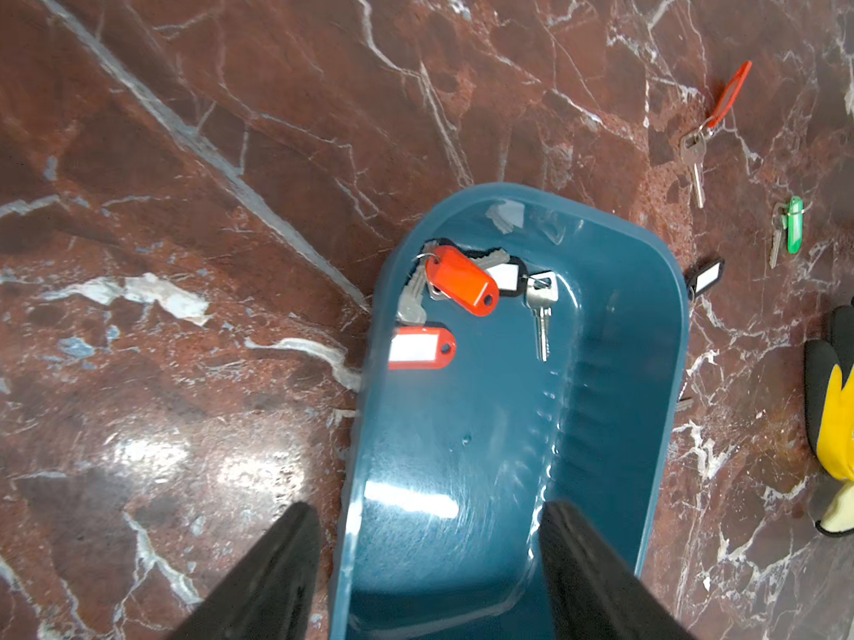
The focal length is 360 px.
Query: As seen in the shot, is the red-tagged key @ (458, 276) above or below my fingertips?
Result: Above.
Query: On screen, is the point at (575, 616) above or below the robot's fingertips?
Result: Below.
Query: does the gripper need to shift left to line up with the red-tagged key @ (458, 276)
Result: No.
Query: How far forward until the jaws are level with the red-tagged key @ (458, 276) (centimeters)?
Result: Around 12.0 cm.
